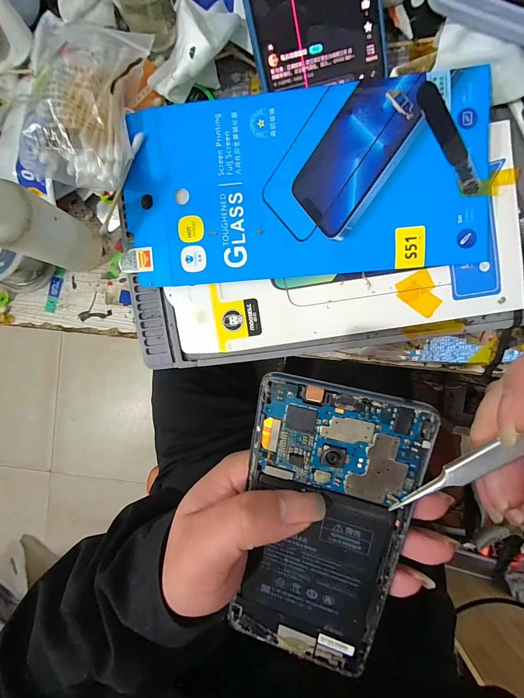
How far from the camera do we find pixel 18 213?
14.7 centimetres

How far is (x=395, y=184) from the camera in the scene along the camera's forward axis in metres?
0.180

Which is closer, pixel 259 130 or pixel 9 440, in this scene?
pixel 259 130

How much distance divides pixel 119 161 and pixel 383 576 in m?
0.275

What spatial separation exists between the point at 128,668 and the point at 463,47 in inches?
15.97

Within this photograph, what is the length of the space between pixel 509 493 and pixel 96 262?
26.6 centimetres

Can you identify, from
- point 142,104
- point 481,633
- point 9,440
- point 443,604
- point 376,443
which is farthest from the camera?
point 9,440

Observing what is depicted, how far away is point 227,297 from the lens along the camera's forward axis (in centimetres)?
19.6

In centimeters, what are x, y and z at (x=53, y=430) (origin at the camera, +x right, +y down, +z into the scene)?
(-71.9, 28.0, 98.4)

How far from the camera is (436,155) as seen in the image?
176mm

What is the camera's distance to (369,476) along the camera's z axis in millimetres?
128

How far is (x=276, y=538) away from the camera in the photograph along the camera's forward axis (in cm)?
12.4

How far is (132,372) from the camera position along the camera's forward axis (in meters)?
0.983

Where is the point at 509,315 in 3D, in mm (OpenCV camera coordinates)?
(166, -23, 192)

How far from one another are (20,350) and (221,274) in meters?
1.078

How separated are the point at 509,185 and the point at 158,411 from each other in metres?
0.478

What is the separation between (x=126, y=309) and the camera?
0.214m

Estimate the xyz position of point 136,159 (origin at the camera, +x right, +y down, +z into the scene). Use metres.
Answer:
(-0.084, -0.126, 0.191)

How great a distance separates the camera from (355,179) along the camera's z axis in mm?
182

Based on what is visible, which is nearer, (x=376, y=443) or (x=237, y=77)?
(x=376, y=443)

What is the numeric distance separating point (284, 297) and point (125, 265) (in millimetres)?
115

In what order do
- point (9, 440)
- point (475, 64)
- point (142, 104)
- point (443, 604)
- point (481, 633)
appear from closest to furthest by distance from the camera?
point (475, 64)
point (142, 104)
point (443, 604)
point (481, 633)
point (9, 440)
